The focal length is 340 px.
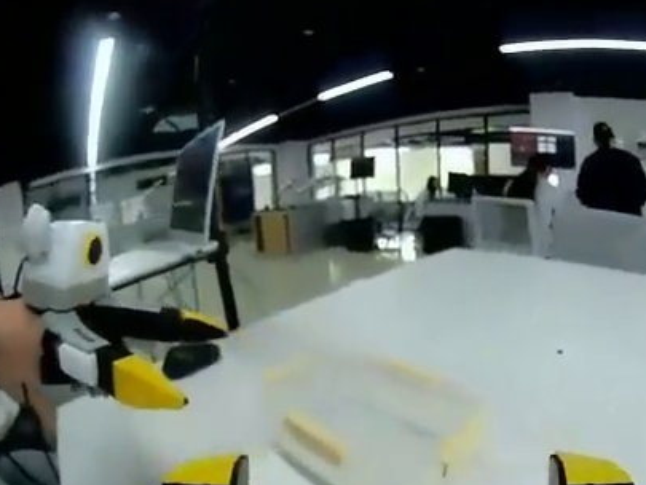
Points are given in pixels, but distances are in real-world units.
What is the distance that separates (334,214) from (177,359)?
5015 millimetres

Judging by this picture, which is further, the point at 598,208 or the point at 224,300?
the point at 598,208

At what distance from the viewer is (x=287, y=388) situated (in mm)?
395

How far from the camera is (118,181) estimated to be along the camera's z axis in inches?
176.54

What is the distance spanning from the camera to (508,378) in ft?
1.102

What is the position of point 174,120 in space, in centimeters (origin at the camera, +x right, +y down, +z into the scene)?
(-244.2, -200.8, 485.3)

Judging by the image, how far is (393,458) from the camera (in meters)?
0.251

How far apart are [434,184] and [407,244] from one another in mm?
1111

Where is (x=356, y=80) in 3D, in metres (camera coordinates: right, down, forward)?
(0.374, -2.388, 4.558)

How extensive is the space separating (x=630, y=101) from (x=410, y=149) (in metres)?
3.968

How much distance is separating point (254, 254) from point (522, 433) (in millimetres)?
5472

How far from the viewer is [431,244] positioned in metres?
4.497

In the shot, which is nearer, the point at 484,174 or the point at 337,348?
the point at 337,348

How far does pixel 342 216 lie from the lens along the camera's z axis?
18.035ft

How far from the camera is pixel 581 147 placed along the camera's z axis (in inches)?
163.67

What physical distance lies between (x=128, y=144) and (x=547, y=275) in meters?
5.882

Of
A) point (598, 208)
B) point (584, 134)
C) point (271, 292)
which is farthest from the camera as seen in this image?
point (584, 134)

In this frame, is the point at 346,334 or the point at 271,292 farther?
the point at 271,292

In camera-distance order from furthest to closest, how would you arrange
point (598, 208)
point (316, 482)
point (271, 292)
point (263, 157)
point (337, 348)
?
point (263, 157), point (271, 292), point (598, 208), point (337, 348), point (316, 482)

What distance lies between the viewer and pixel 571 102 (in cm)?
416.3

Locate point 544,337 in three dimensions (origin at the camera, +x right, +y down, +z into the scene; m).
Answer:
(0.332, 0.136, 0.416)

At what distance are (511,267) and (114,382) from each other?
3.051 feet

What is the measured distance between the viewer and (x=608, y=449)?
0.590 feet
